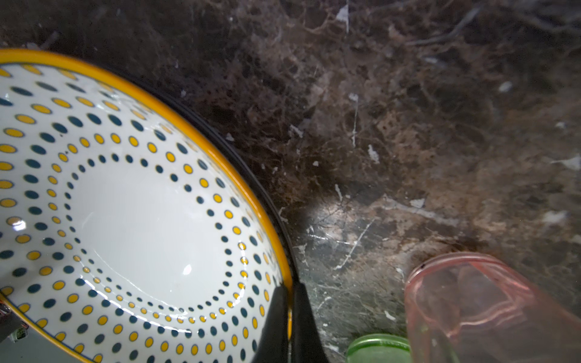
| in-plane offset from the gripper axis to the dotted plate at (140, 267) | 10.9 cm left; 3.3 cm down |
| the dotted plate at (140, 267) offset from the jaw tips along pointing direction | 4.5 cm |
